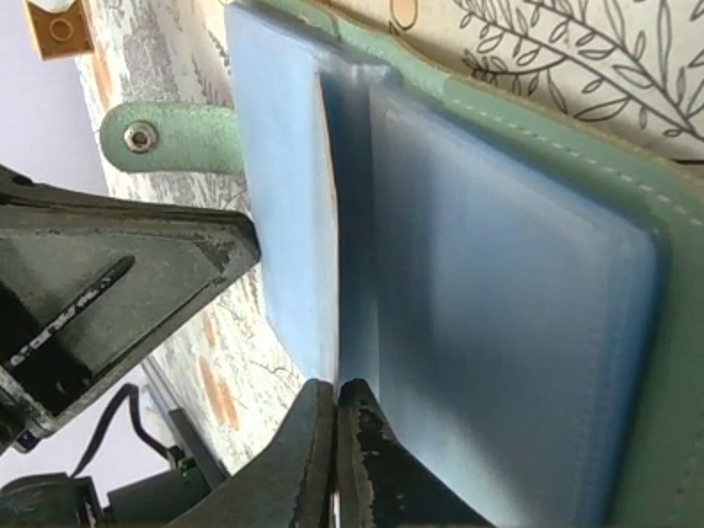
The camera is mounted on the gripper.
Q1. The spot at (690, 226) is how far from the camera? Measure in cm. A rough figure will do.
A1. 8 cm

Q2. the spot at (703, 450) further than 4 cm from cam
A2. yep

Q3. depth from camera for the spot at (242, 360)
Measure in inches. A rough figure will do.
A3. 13 in

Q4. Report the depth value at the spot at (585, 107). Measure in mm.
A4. 98 mm

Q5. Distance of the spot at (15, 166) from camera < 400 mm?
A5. nope

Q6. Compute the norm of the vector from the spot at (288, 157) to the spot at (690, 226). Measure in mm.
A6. 112 mm

